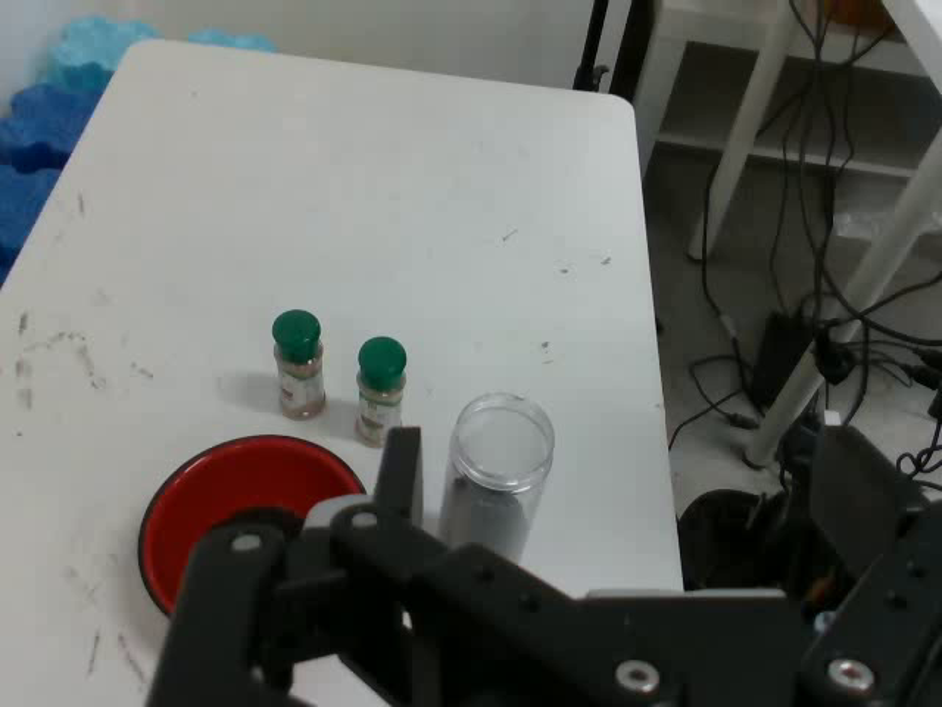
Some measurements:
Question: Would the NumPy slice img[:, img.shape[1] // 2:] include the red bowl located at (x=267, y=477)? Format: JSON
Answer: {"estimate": "no"}

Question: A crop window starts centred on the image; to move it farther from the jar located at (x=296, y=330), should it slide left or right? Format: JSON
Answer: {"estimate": "right"}

